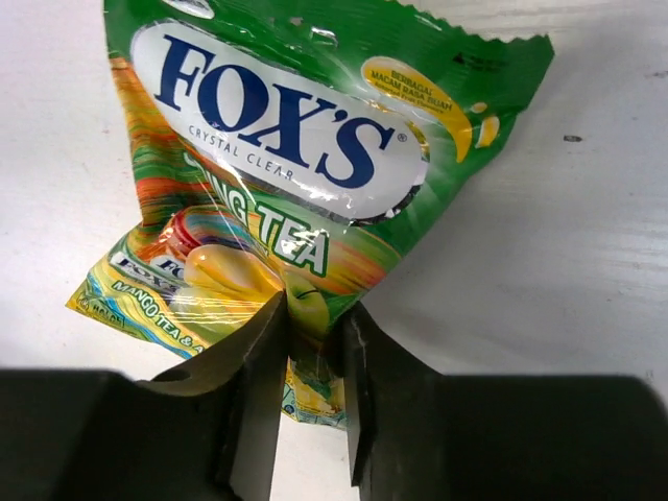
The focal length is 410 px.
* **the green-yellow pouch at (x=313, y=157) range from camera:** 110 millimeters
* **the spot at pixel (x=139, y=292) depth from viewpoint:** 155 millimeters
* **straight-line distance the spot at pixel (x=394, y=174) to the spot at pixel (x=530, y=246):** 49 millimeters
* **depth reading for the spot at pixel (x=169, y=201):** 144 millimeters
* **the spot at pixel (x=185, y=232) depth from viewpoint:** 143 millimeters
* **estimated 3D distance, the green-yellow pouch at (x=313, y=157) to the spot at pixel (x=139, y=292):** 91 millimeters
